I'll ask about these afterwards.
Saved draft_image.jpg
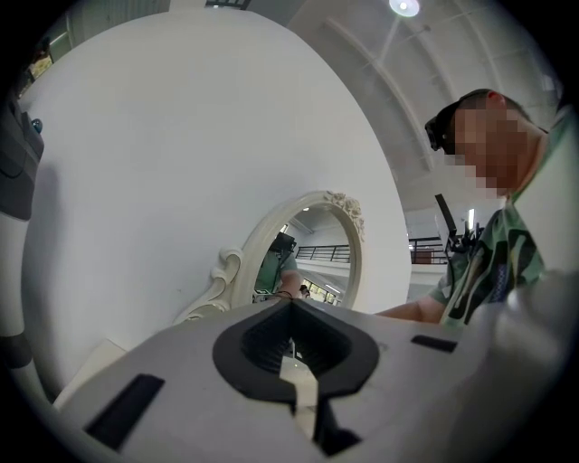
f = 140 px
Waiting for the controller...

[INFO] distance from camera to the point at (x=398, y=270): 105 cm
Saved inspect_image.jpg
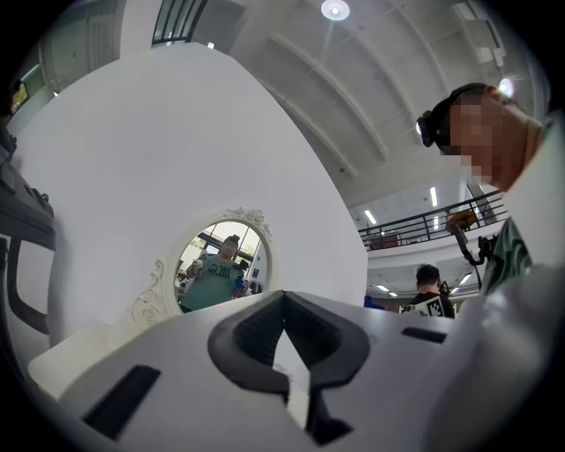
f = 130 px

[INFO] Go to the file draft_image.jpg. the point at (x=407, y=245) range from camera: 134 cm
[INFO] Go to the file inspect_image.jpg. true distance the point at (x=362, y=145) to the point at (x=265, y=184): 486 cm
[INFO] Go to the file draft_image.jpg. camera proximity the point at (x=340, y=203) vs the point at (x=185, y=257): The point at (x=185, y=257)
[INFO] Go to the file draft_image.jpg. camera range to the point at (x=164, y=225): 25 cm
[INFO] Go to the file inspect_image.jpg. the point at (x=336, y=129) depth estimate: 379 cm
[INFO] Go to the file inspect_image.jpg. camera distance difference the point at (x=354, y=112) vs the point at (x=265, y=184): 229 cm
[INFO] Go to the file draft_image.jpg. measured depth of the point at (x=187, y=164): 28 cm
